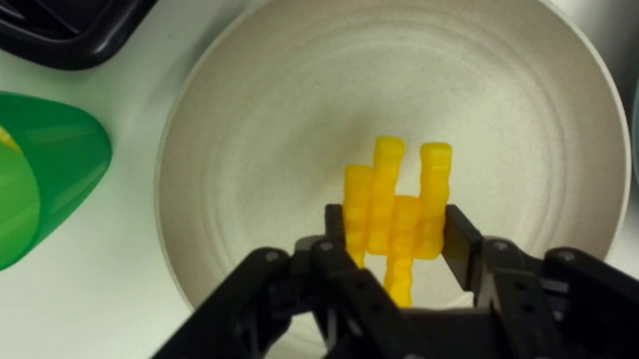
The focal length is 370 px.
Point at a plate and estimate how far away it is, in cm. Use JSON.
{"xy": [279, 125], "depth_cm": 20.9}
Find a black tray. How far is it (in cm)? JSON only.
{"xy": [82, 52], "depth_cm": 17.6}
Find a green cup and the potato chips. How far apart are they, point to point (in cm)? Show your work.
Green cup: pixel (72, 150), depth ≈ 16.6 cm
Potato chips: pixel (384, 209), depth ≈ 15.9 cm
Difference in the image plane ≈ 14.3 cm
Depth difference = 16.6 - 15.9 = 0.7 cm
Total distance = √(difference in the image plane² + depth difference²) = √(14.3² + 0.7²) = 14.3 cm
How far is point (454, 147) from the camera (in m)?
0.214
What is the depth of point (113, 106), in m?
0.210
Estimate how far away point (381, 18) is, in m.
0.197
